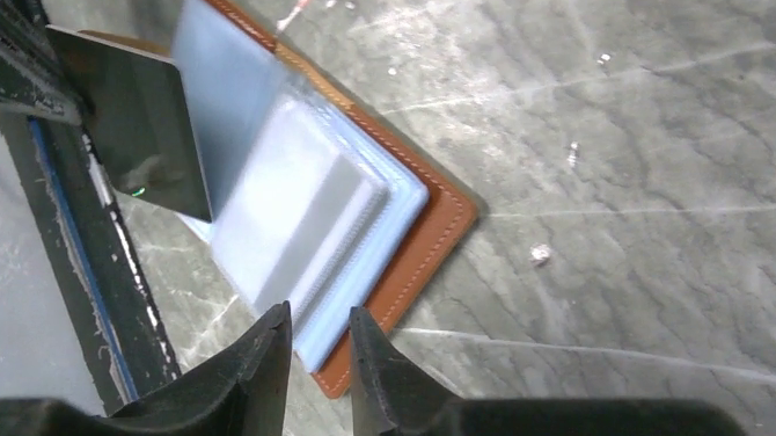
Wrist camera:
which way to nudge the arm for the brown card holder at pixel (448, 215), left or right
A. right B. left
A. right
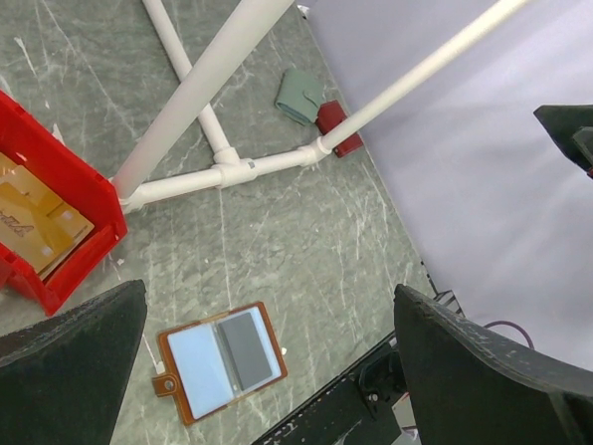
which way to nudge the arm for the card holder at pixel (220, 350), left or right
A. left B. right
A. left
